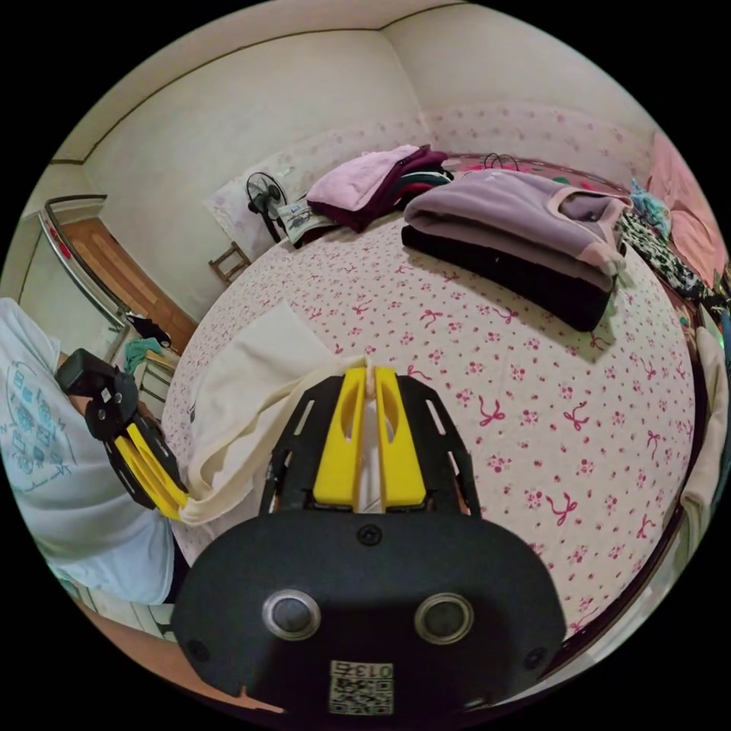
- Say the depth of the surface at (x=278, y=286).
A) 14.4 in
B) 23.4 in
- B)
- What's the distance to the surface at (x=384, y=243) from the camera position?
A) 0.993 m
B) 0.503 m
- B)
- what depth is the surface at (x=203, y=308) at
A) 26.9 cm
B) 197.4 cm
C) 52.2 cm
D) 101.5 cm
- B)
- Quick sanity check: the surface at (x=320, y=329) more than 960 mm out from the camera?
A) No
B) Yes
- A)
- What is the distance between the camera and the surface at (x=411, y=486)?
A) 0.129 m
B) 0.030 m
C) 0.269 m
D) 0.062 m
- D)
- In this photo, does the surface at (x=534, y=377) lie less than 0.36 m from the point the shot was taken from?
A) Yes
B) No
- A)
